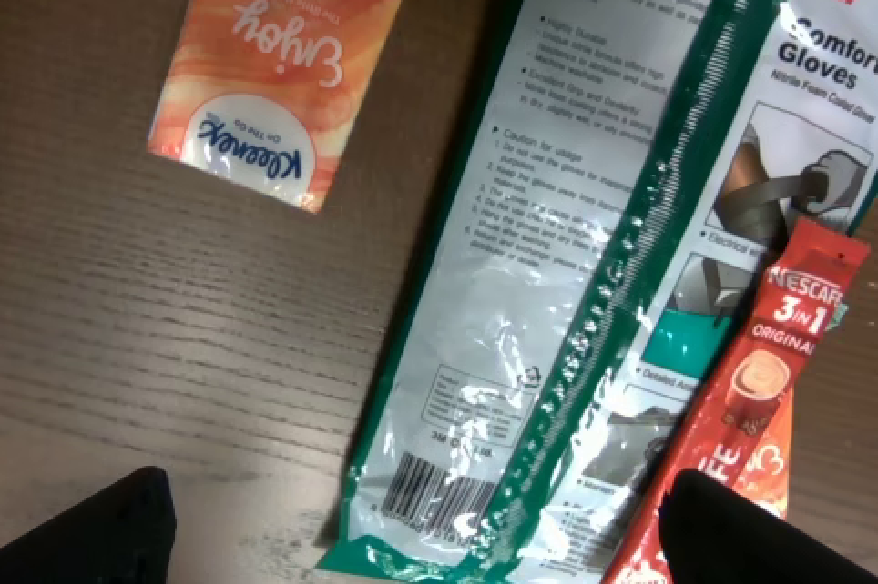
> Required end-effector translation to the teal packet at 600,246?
Right 60 millimeters; up 4 millimeters; forward 103 millimeters
